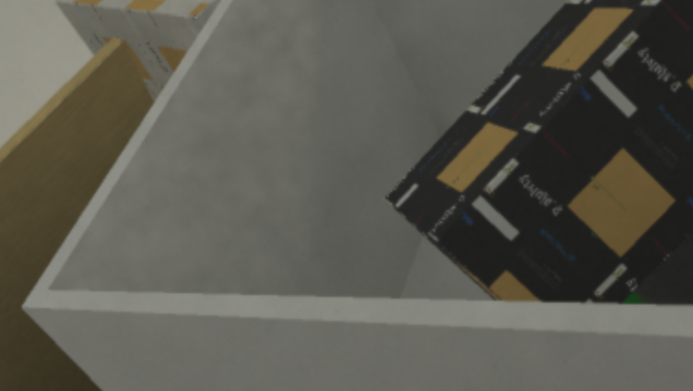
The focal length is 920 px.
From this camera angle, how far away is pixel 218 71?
42.5 cm

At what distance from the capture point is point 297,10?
1.590 feet

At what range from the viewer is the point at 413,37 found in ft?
1.852

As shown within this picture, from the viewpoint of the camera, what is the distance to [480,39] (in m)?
0.551

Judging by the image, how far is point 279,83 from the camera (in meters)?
0.467
